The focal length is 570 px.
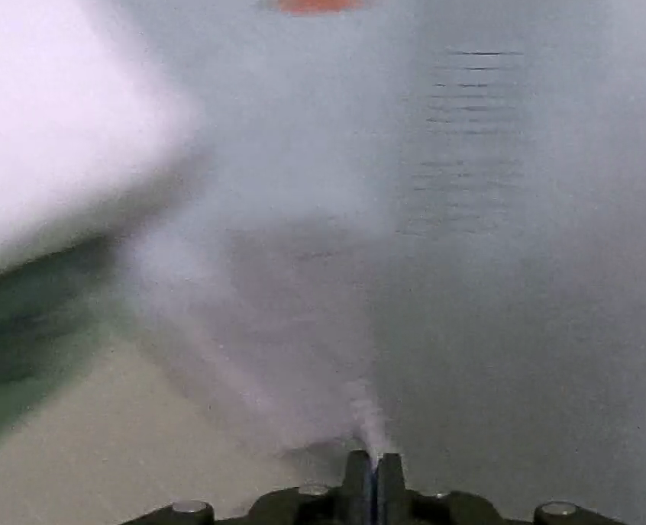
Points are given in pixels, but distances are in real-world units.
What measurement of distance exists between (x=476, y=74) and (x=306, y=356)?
24.1cm

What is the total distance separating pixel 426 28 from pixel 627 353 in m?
0.236

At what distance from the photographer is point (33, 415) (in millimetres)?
334

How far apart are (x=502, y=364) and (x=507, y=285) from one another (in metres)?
0.054

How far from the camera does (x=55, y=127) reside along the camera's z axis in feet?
0.833

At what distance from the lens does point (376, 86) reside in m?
0.363

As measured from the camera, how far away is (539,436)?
0.349 meters

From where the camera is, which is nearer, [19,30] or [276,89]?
[19,30]

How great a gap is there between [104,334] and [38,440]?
0.358 feet

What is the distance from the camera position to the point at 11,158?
22.9 cm

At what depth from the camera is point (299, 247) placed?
419 mm

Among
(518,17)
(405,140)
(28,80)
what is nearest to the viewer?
(28,80)

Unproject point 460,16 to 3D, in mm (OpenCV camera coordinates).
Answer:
(82, -155, 324)

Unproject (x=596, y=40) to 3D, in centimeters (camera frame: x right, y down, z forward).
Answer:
(15.1, -13.1, 28.0)

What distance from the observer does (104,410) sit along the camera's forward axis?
14.55 inches

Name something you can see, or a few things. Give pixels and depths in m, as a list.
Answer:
- pale blue-white garment (531, 95): 0.309 m

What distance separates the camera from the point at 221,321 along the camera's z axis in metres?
0.434

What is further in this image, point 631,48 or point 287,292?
point 287,292
